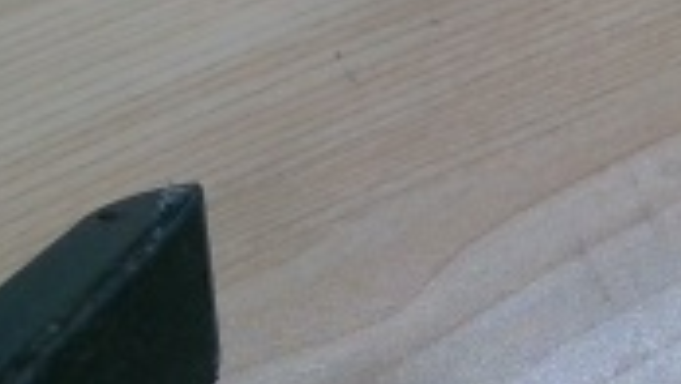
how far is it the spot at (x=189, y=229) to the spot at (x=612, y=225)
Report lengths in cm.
approx. 7.3 centimeters
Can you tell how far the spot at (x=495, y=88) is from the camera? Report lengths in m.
approx. 0.152 meters
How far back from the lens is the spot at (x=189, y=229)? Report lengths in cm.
approx. 9.4 centimeters
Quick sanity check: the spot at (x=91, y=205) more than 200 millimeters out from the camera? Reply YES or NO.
NO
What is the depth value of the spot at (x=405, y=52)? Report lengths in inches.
approx. 6.3 inches
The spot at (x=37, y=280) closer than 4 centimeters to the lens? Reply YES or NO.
NO
